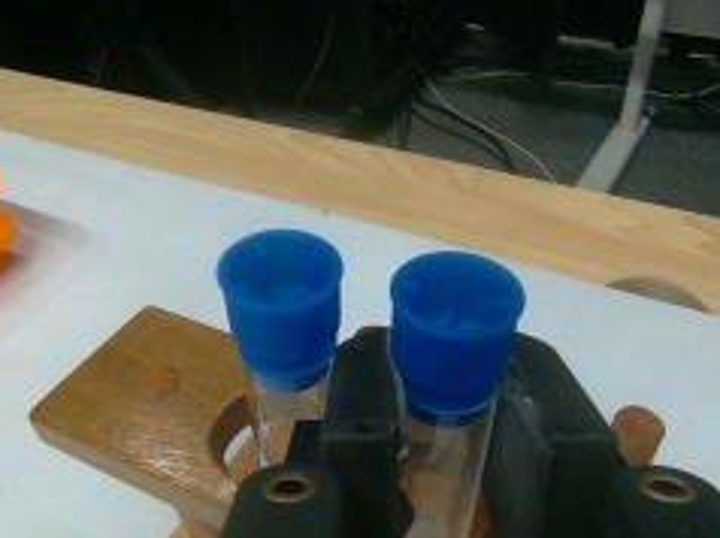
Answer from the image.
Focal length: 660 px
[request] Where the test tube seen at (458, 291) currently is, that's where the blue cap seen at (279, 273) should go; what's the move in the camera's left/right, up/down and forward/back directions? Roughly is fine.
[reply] 2 centimetres right / 0 centimetres down / 1 centimetre back.
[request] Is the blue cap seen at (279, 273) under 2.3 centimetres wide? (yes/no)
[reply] Yes.
